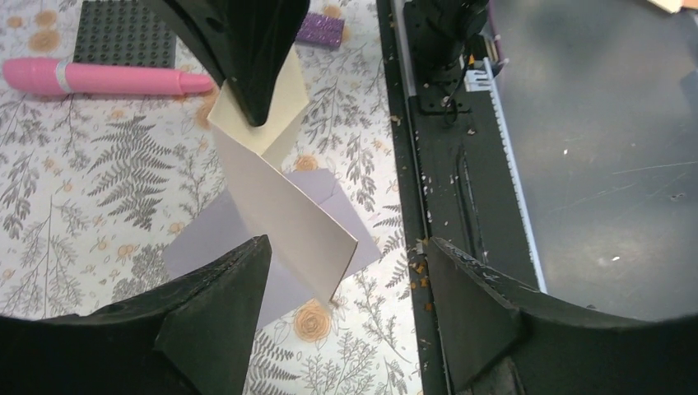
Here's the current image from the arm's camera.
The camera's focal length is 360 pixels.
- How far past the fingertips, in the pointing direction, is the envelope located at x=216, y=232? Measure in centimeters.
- 15 centimeters
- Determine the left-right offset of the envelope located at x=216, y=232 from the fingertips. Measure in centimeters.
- left: 15 centimeters
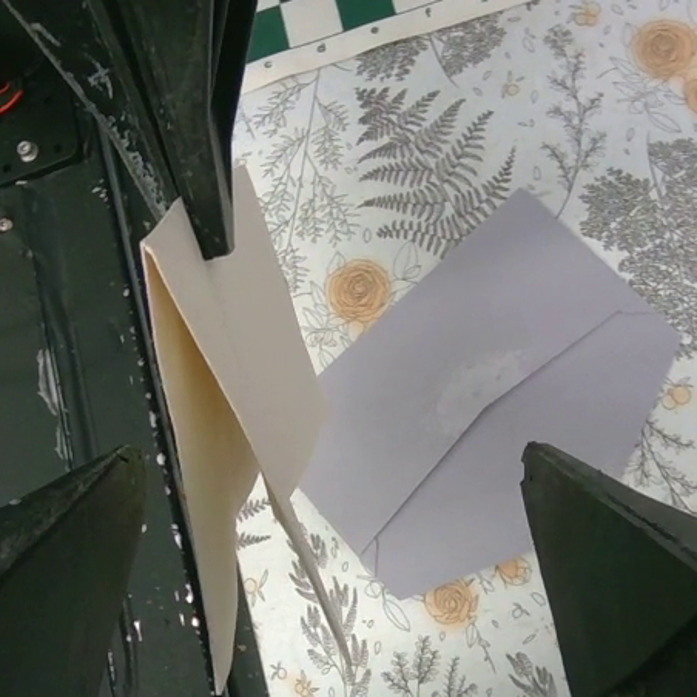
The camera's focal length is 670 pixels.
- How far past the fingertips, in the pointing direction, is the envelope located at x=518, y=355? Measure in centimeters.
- 18 centimeters
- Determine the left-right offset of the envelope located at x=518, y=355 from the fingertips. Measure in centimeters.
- right: 11 centimeters
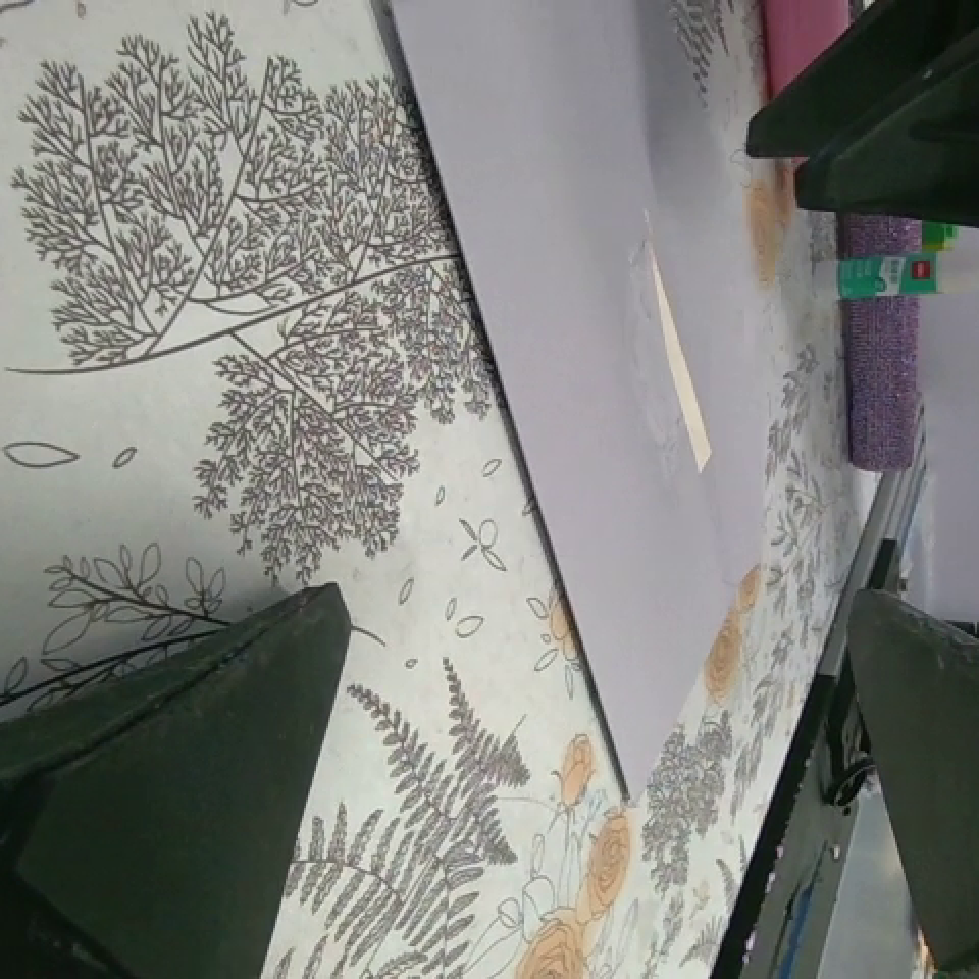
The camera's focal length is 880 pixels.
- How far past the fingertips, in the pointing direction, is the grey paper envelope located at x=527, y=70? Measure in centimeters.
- 13 centimeters
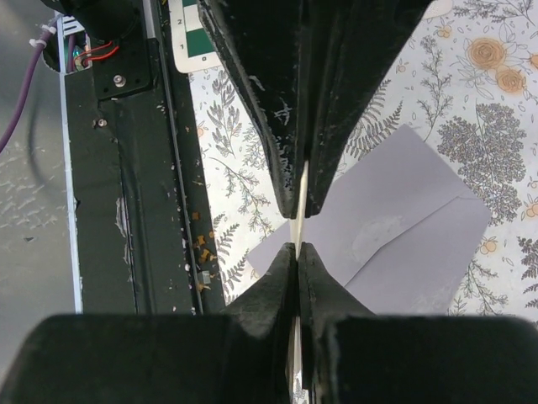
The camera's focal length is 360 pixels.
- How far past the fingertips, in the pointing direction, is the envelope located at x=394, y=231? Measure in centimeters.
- 13 centimeters
